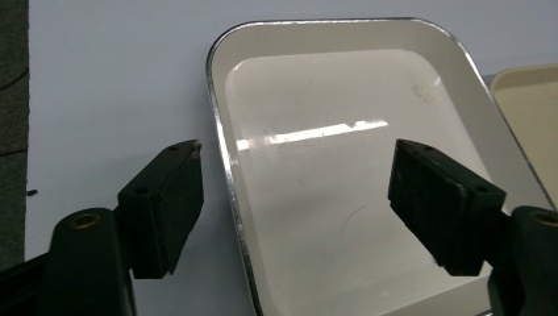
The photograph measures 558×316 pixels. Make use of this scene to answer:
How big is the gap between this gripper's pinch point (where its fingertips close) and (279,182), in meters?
0.026

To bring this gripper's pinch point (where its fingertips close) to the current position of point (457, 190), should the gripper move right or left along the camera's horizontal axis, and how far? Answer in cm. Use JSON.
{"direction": "right", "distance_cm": 3.5}

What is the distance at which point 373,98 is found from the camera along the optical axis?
163 millimetres

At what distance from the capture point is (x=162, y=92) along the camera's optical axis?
0.454 ft

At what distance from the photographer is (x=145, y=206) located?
0.066 meters

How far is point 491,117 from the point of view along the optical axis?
155 mm

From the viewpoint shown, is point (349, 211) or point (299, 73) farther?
point (299, 73)

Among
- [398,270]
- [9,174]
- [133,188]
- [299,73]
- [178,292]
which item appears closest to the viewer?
[133,188]

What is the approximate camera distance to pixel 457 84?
169 millimetres

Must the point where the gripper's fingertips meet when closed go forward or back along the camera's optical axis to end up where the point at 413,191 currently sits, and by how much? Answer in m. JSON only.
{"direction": "back", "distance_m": 0.024}

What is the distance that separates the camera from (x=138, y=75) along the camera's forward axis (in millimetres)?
139

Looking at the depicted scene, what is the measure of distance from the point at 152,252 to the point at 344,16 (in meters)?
0.177

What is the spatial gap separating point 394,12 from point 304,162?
133mm

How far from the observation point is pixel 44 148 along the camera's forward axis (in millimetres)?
118

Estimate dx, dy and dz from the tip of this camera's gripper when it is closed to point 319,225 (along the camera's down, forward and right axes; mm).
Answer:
(29, 19, 8)

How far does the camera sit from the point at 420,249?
13.6 cm

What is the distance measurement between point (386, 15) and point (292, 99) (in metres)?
0.101

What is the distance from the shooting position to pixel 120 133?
0.127 metres

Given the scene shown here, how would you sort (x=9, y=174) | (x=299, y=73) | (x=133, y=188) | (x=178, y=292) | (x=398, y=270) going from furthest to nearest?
1. (x=9, y=174)
2. (x=299, y=73)
3. (x=398, y=270)
4. (x=178, y=292)
5. (x=133, y=188)

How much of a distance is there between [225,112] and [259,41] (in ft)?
0.139

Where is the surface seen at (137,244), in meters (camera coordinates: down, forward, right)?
(0.021, 0.069, -0.035)

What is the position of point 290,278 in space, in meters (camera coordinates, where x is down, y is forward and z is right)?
(0.050, 0.119, 0.005)

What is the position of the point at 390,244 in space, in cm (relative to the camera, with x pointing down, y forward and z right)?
(4.1, 13.4, 5.2)

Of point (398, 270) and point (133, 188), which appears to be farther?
point (398, 270)

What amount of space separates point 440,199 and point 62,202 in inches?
5.30

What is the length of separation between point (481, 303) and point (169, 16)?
0.702 ft

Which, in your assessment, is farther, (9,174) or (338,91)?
(9,174)
